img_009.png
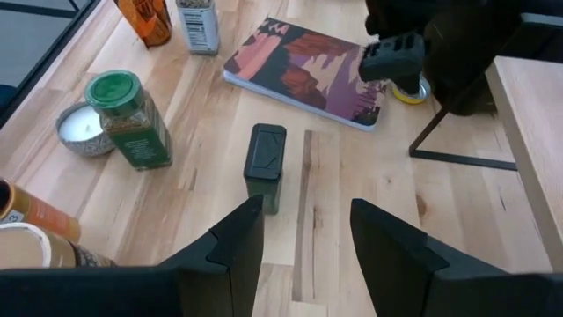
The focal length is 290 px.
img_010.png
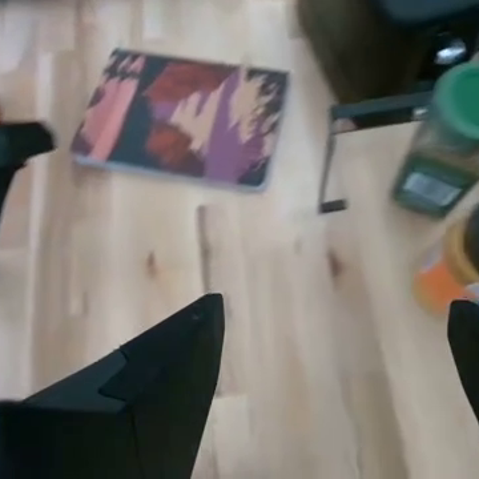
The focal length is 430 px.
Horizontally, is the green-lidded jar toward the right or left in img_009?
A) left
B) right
A

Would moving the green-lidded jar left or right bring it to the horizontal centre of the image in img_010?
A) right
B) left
B

